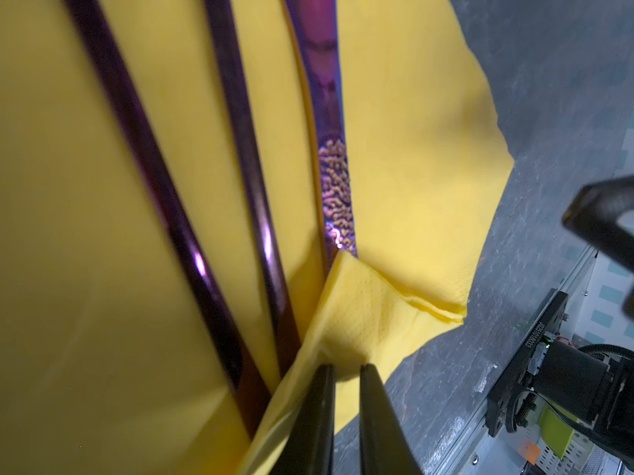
What's the camera's distance to the point at <589, 292>? I need it in inches. Answer in a sentence.
It's about 18.8 inches away.
Depth estimate for the point at <308, 335>, please. I need it in inches. Tell me briefly.
Approximately 3.3 inches.
distance camera the point at <440, 80>
I need it in inches. Answer in a sentence.
It's 3.5 inches away.
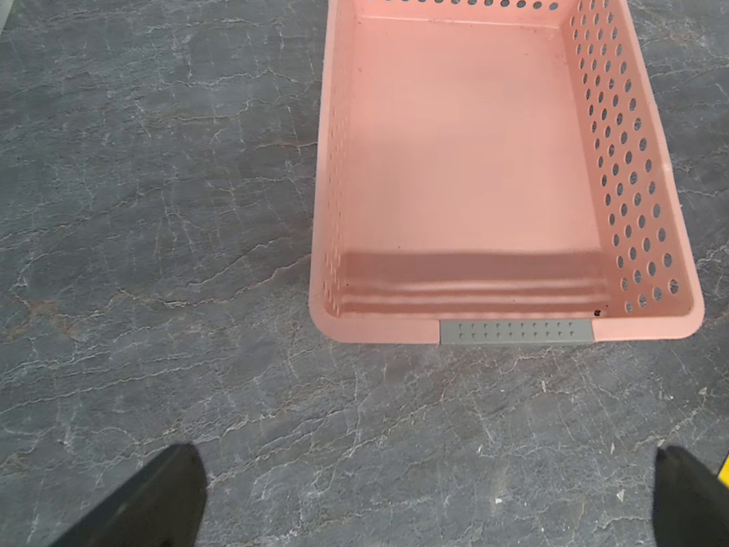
What's the camera's distance to the point at <74, 369>? I need it in inches. Answer in a sentence.
It's about 12.5 inches away.
Depth estimate for the point at <519, 66>, please. I need it in inches. Tell me briefly.
Approximately 14.6 inches.
distance camera the point at <401, 413>
I need it in inches. Answer in a sentence.
It's 11.9 inches away.
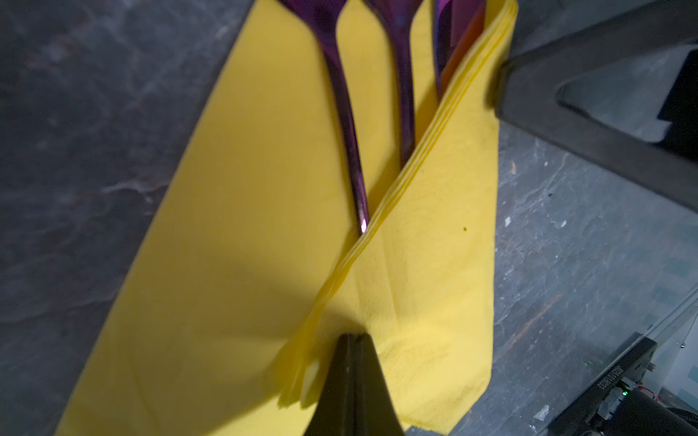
What's the camera's distance to the point at <136, 321>? I need it in inches. Answer in a sentence.
It's about 2.5 inches away.
Depth estimate for the point at <186, 370>, please. I need it in inches. Tell me briefly.
Approximately 2.8 inches.
distance camera the point at <231, 259>
I need it in inches. Answer in a sentence.
It's 2.7 inches away.
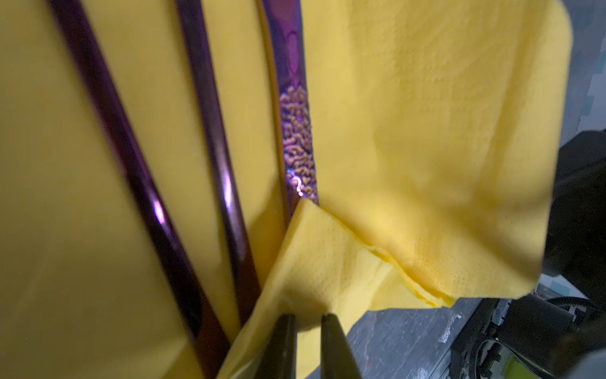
What's the camera's distance to the point at <196, 161>? I need it in inches. Answer in a sentence.
It's about 2.5 inches away.
Depth estimate for the point at <385, 166>, please. I need it in inches. Tell me briefly.
Approximately 3.7 inches.
distance camera the point at <274, 338>
I need it in inches. Answer in a sentence.
It's 3.3 inches away.
